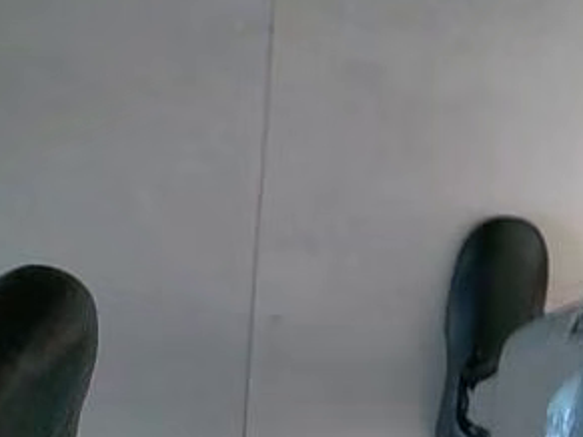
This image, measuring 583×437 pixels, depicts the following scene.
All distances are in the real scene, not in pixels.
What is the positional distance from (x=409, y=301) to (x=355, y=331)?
4.7cm

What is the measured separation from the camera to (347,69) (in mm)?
608

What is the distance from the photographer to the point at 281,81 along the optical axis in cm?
61.1

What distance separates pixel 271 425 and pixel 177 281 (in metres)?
0.131

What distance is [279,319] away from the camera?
615 millimetres

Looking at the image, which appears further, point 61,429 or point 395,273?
point 395,273

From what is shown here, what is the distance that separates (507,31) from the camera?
0.603 metres

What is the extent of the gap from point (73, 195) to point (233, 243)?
0.126 meters

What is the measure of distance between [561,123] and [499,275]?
0.128 metres

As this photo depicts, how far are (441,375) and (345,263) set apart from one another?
11.1 cm

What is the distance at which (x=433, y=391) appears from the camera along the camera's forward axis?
60.8 cm

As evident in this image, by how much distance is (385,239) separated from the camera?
612 millimetres

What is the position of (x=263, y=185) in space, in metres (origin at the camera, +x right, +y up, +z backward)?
(-0.021, 0.024, -0.613)

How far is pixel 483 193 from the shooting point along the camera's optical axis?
607mm

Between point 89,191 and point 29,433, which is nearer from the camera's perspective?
point 29,433

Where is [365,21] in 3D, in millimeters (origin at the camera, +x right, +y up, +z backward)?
(54, 143, -609)

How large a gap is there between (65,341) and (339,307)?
1.741 ft

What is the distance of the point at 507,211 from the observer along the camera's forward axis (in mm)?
605

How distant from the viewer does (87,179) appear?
619 mm

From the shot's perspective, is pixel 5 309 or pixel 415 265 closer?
pixel 5 309

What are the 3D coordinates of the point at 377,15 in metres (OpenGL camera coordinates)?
(0.063, 0.147, -0.608)
